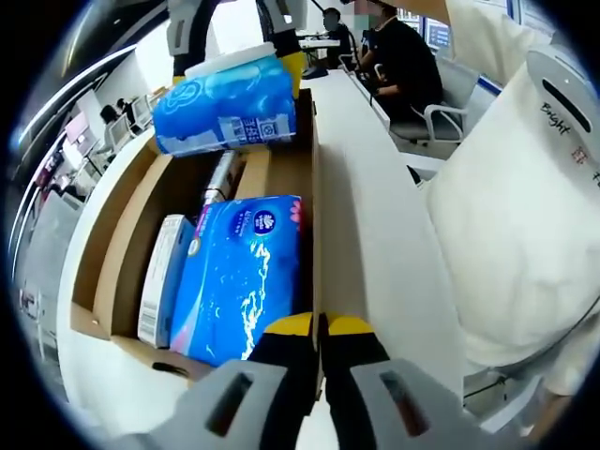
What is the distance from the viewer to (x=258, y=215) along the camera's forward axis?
0.142 m

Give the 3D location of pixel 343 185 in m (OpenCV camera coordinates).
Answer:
(0.037, -0.051, 0.228)

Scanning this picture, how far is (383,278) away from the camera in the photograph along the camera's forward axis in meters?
0.165

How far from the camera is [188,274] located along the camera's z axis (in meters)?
0.125

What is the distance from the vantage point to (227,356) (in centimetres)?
9.2

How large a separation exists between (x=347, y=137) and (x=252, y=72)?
0.223 m

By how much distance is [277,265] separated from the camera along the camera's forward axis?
122 millimetres

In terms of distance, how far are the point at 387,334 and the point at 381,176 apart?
178mm

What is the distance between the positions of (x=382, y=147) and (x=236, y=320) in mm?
277

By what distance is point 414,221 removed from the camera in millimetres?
191

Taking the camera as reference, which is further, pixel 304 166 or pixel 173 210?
pixel 304 166

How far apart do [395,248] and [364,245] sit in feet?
0.102

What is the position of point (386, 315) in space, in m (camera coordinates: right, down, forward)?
(0.063, 0.073, 0.148)

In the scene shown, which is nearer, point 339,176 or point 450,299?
point 450,299

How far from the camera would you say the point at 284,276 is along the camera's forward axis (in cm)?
12.1

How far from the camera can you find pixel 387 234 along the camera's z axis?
187 millimetres

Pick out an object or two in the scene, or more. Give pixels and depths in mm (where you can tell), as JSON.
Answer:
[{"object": "silvery tube", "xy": [220, 179], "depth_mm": 219}, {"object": "open cardboard shoe box", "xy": [112, 253]}, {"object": "white carton", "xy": [164, 276], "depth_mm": 119}, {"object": "blue tissue pack", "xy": [244, 272], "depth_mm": 120}, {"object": "soft blue-and-white wipes pack", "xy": [231, 109], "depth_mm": 92}]

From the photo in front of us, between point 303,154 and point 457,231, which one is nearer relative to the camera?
point 457,231
